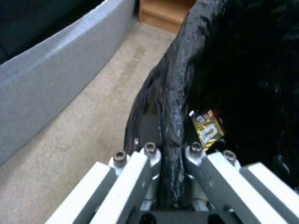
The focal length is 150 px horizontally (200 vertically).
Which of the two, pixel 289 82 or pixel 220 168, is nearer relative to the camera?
pixel 220 168

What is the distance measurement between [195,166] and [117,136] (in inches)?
17.37

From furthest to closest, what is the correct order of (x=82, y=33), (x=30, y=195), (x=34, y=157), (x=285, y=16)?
(x=82, y=33), (x=34, y=157), (x=30, y=195), (x=285, y=16)

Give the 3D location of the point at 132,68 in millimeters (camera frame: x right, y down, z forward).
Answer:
(-77, -150, 698)

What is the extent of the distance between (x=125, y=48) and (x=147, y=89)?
0.67 metres

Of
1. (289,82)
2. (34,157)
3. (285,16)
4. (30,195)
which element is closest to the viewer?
(285,16)

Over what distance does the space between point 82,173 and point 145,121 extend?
0.40 meters

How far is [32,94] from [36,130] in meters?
0.10

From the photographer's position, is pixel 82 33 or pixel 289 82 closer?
pixel 289 82

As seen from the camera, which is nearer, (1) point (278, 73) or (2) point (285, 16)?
(2) point (285, 16)

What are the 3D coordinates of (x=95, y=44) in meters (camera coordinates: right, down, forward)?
(-0.200, -0.189, 0.563)

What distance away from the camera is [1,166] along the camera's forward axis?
1.361 ft

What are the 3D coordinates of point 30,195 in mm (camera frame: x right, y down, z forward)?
(-310, 164, 390)

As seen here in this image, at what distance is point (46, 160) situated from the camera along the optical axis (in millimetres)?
439

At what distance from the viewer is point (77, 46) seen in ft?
1.60

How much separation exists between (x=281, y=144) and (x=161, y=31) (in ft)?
2.63

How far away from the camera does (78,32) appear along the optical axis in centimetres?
48.1

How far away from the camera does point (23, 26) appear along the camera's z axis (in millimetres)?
361

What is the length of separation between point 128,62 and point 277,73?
60.1cm

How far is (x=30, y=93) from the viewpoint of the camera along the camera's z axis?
0.41m

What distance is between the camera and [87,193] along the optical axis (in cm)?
6.8

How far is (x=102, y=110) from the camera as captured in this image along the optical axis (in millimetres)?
559

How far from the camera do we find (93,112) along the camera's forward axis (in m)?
0.55
